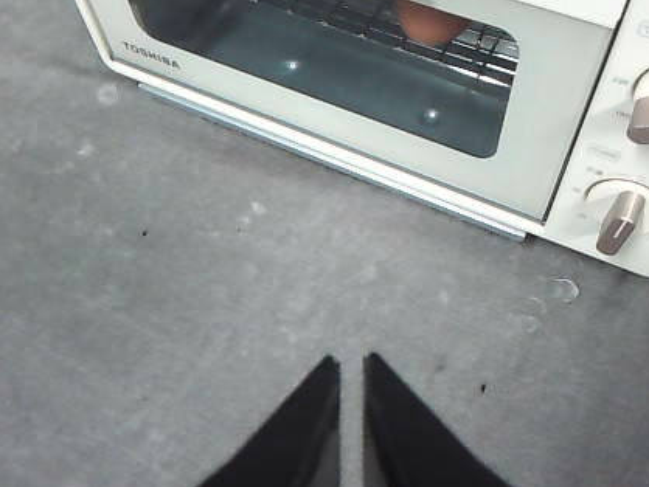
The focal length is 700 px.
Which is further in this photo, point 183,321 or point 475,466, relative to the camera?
point 183,321

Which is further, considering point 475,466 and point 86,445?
point 86,445

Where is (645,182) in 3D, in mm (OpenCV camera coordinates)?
(142, -27, 306)

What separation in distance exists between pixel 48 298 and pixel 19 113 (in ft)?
0.484

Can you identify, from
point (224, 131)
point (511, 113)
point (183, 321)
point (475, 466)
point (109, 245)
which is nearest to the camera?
point (475, 466)

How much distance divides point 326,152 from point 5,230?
19.8cm

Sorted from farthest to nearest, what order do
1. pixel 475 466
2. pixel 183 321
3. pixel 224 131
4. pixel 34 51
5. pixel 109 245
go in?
pixel 34 51 > pixel 224 131 > pixel 109 245 > pixel 183 321 > pixel 475 466

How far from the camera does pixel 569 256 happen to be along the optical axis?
40.1 cm

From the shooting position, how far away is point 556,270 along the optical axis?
0.396 m

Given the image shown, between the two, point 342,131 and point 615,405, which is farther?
point 342,131

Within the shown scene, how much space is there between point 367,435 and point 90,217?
36.0 centimetres

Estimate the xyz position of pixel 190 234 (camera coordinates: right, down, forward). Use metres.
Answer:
(-0.080, -0.005, 0.421)

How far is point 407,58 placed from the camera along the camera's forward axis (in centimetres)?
45.9

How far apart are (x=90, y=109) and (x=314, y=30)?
161 millimetres

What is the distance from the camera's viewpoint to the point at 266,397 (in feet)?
1.209

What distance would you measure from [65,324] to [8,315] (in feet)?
0.112

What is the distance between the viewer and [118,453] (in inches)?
14.10

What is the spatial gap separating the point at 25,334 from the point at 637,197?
32.3 centimetres

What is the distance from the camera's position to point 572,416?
0.354 m

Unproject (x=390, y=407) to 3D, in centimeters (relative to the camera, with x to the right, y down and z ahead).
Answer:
(0.9, 2.3, 10.0)

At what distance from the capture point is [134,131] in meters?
0.464

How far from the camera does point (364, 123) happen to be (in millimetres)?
381

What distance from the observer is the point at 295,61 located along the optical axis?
0.464 meters
